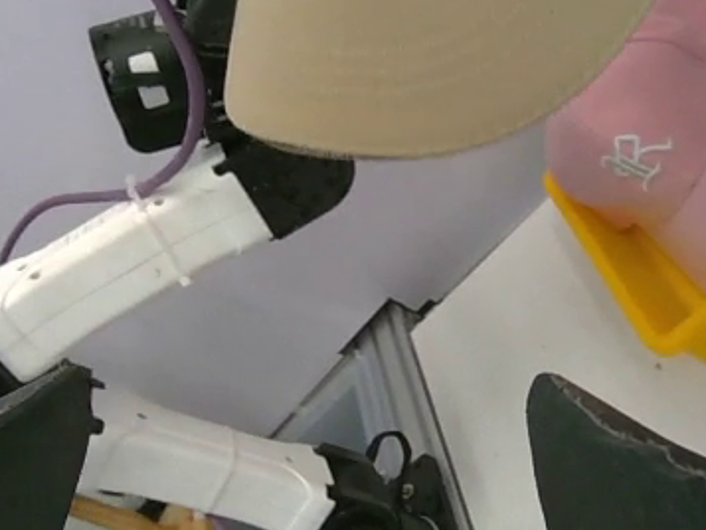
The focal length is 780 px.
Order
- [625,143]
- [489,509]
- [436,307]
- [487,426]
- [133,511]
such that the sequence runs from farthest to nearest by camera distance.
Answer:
[133,511] → [436,307] → [487,426] → [489,509] → [625,143]

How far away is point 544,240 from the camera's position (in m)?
0.768

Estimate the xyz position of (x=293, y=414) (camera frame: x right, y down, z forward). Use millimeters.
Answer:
(-77, 194, 997)

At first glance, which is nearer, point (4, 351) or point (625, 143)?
point (4, 351)

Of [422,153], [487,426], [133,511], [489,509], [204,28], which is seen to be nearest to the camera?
[422,153]

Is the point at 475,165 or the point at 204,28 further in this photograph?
the point at 475,165

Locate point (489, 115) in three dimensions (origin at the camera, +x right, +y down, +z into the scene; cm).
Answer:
(3.3, -3.6, 19.0)

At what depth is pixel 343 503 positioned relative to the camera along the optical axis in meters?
0.590

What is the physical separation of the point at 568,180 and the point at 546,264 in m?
0.144

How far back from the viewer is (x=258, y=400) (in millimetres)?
981

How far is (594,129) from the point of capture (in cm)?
56.4

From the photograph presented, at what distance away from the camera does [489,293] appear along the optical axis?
79.9cm

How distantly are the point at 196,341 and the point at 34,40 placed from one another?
1.248 ft

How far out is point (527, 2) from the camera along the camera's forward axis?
0.186 m

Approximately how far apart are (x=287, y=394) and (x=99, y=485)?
0.471m

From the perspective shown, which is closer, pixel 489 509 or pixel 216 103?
pixel 216 103

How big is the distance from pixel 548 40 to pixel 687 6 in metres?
0.434

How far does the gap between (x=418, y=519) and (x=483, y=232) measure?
0.338 metres

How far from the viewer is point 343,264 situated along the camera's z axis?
0.880 meters

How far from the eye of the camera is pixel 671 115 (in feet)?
1.768

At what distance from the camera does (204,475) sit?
1.799 ft

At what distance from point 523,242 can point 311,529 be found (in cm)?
36.9

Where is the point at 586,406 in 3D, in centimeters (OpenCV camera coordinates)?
(3.6, 2.2, 11.8)
